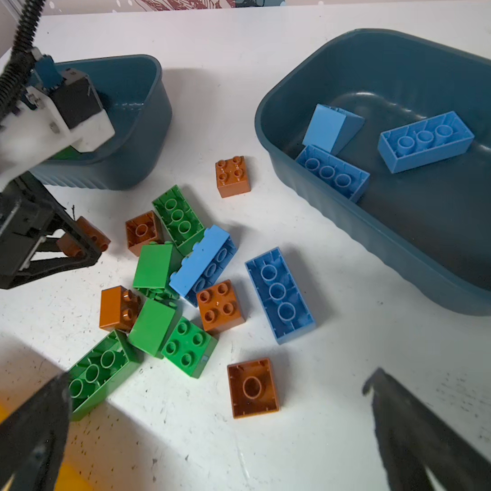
Input: Suppose someone at the camera is told the brown lego located at 252,390 is leftward of the green brick located at 104,368. Were they told the truth?
Output: No.
Input: Splitting the image with a vertical line between the brown lego located at 252,390 and the green brick located at 104,368, is the green brick located at 104,368 in the left or right part?
Output: Left.
